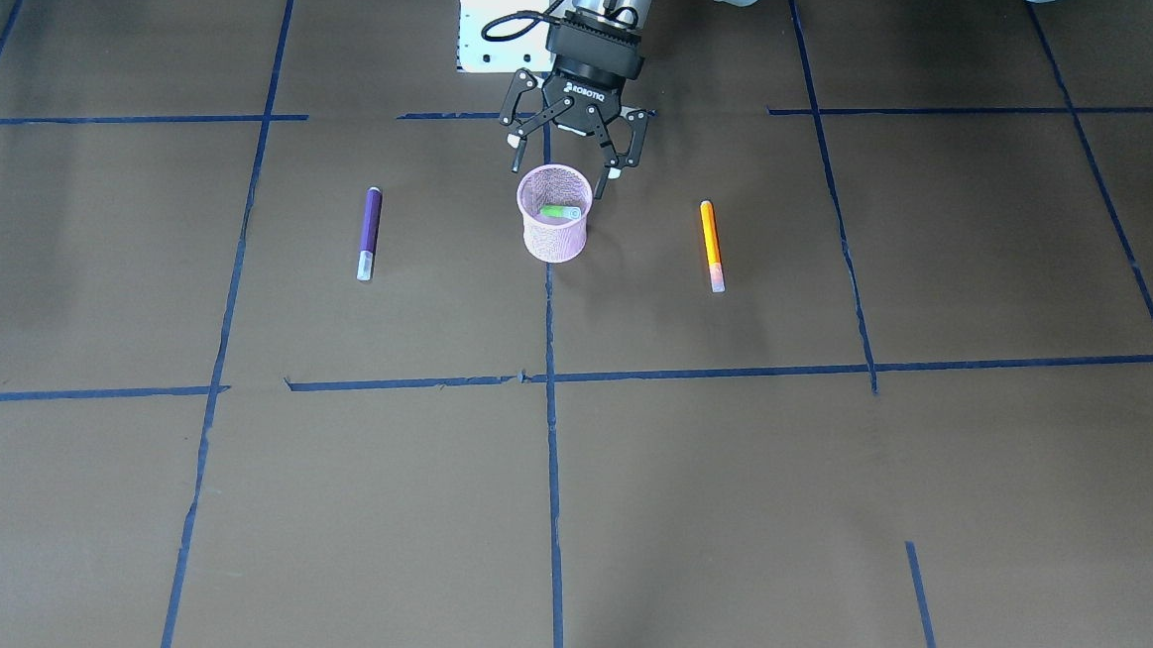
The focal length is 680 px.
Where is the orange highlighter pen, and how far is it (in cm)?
(714, 251), 91.1 cm
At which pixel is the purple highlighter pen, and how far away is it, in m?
(373, 201), 0.918 m
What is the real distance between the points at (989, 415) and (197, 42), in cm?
121.4
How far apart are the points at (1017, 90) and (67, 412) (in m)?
1.370
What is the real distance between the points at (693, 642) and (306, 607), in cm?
41.0
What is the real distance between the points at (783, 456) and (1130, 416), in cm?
44.3
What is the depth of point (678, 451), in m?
0.807
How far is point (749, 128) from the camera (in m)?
1.007
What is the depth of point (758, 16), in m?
1.095
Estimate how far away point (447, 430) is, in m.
0.806
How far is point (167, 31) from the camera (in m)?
1.028
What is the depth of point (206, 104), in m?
0.975
